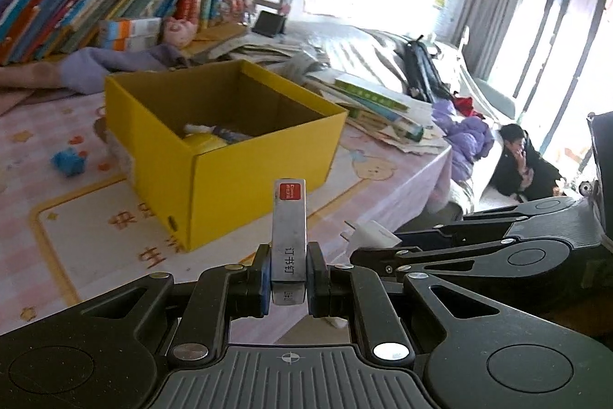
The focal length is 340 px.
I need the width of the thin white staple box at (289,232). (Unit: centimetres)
1.4
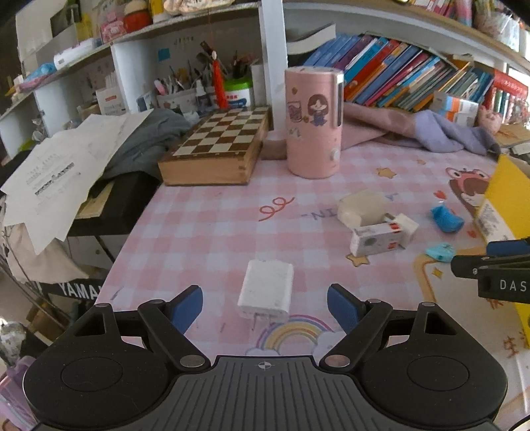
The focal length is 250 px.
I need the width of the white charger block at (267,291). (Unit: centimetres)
4.3
